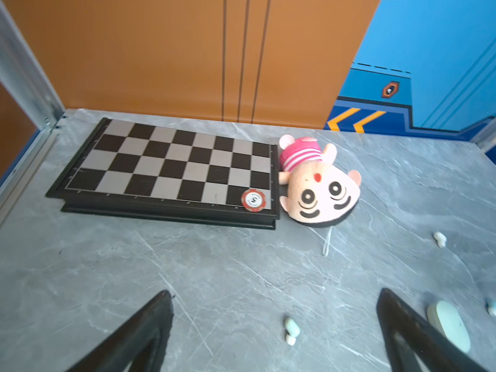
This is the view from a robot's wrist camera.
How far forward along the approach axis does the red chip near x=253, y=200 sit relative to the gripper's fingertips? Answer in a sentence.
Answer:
For the fingertips to be even with the red chip near x=253, y=200, the arm must advance 225 millimetres.
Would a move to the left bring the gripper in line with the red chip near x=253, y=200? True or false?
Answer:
true
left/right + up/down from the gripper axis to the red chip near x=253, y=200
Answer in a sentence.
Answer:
The in-plane displacement from the gripper axis to the red chip near x=253, y=200 amounts to 31 millimetres to the left and 86 millimetres down.
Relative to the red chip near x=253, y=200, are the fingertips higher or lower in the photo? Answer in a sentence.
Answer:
The fingertips are lower in the photo.
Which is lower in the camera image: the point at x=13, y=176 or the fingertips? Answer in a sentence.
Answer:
The fingertips are lower in the camera image.
